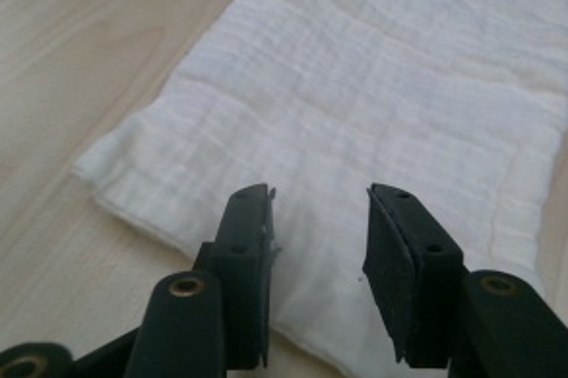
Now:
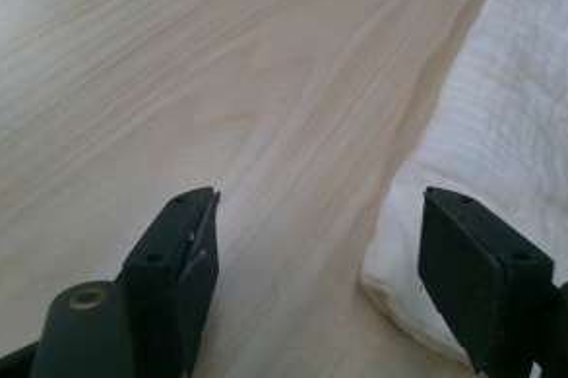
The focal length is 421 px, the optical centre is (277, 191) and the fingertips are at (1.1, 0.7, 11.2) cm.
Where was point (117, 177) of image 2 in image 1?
[41, 87]
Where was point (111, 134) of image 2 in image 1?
[33, 55]
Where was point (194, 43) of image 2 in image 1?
out of view
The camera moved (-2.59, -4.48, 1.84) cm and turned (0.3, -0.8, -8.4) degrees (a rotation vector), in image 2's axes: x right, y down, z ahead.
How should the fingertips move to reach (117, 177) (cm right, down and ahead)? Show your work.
In image 1: (41, 87)
Lens distortion: small
Without the rotation = (41, 87) rotated by (-0.3, 0.8, 8.4) degrees = (66, 57)
Disparity in y = 57 - 177 = -120 px
Pixels from centre = 57 - 191 = -134 px
Depth = (focal length × move down - pixels from centre × move ahead) / disparity = (421 × (-4.48) - (-134) × 1.84) / (-120) = (-1886.08 - (-246.56)) / (-120) = -1639.52 / (-120) = 13.7 cm
Right of the camera = (x - centre x) × depth / focal length = (117 - 277) × 13.7 / 421 = -5.2 cm
Down from the camera = (y - centre y) × depth / focal length = (177 - 191) × 13.7 / 421 = -0.5 cm
Offset = (right, down, depth) - fingertips = (-5.2, -0.5, 13.7) - (1.1, 0.7, 11.2) = (-6.3, -1.2, 2.5) cm
If I closed now, would that point be between the fingertips? no
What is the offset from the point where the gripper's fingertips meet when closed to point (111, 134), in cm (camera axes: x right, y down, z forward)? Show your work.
In image 1: (33, 55)
Lens distortion: small
Without the rotation = (33, 55) rotated by (-0.3, 0.8, 8.4) degrees = (63, 25)
Disparity in y = 25 - 134 = -109 px
Pixels from centre = 25 - 191 = -166 px
Depth = (focal length × move down - pixels from centre × move ahead) / disparity = (421 × (-4.48) - (-166) × 1.84) / (-109) = (-1886.08 - (-305.44)) / (-109) = -1580.64 / (-109) = 14.5 cm
Right of the camera = (x - centre x) × depth / focal length = (111 - 277) × 14.5 / 421 = -5.7 cm
Down from the camera = (y - centre y) × depth / focal length = (134 - 191) × 14.5 / 421 = -2.0 cm
Offset = (right, down, depth) - fingertips = (-5.7, -2.0, 14.5) - (1.1, 0.7, 11.2) = (-6.8, -2.7, 3.3) cm
If I closed now, would that point be between the fingertips? no
